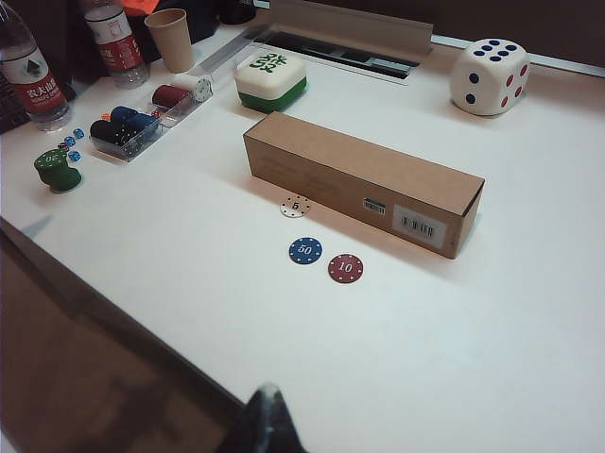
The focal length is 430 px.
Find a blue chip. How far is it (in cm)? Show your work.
Location: (305, 249)
Edges: (289, 250), (321, 250)
Apparent size = 321 - 289 = 32 px
Physical size ≈ 3.7 cm
Distance = focal length × physical size / apparent size = 430 × 3.7 / 32 = 49.7 cm
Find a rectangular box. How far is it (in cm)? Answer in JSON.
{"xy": [423, 202], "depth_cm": 44.2}
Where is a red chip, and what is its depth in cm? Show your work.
Location: (345, 268)
Edges: (328, 268), (362, 268)
Apparent size = 362 - 328 = 34 px
Physical size ≈ 3.7 cm
Distance = focal length × physical size / apparent size = 430 × 3.7 / 34 = 46.8 cm
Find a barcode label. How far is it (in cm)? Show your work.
Location: (412, 224)
Edges: (393, 216), (444, 236)
Apparent size = √((444 - 393)² + (236 - 216)²) = 55 px
Physical size ≈ 5.8 cm
Distance = focal length × physical size / apparent size = 430 × 5.8 / 55 = 45.3 cm
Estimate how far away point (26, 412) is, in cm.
107.2
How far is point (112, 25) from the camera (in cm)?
71.1
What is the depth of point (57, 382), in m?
1.117
